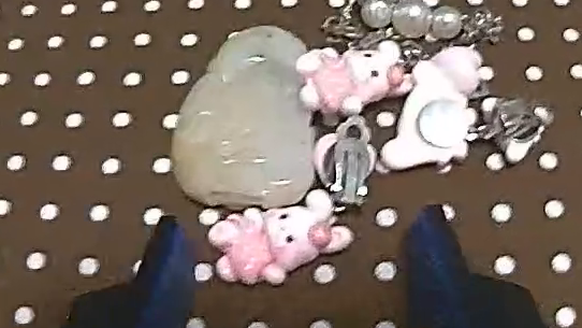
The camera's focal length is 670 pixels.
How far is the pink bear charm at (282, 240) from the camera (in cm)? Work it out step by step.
True size: about 2.5 cm
Edges: (216, 259), (341, 225)
Size in the image = sqrt((341 - 216)^2 + (259 - 225)^2) = 130 px
Distance = focal length * true size / size in the image = 670 * 2.5 / 130 = 12.9 cm
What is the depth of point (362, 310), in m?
0.121
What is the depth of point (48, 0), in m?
0.175
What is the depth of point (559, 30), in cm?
16.0
